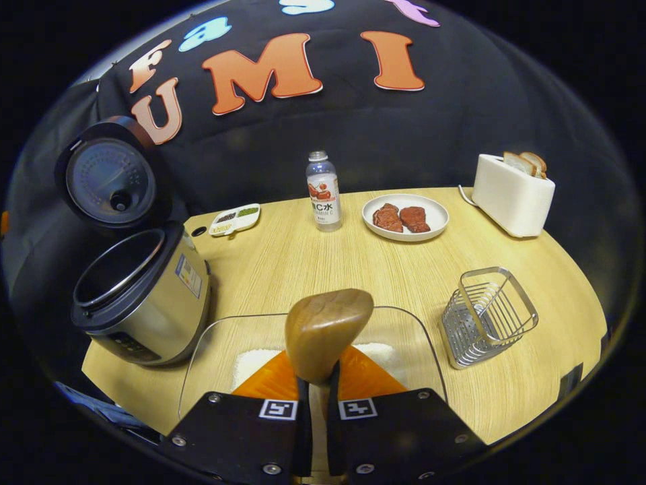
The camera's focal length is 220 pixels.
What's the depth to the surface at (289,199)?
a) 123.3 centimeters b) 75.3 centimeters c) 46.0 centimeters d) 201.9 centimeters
b) 75.3 centimeters
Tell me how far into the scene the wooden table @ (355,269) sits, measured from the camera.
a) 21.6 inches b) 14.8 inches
b) 14.8 inches
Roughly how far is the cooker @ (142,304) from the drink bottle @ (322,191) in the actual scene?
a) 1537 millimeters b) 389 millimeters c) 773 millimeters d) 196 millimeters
b) 389 millimeters
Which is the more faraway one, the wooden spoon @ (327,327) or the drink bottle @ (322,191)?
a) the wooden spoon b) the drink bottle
b) the drink bottle
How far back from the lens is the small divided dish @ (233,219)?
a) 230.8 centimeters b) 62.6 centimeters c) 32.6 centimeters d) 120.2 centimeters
b) 62.6 centimeters
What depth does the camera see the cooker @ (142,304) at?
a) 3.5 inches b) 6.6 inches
b) 6.6 inches
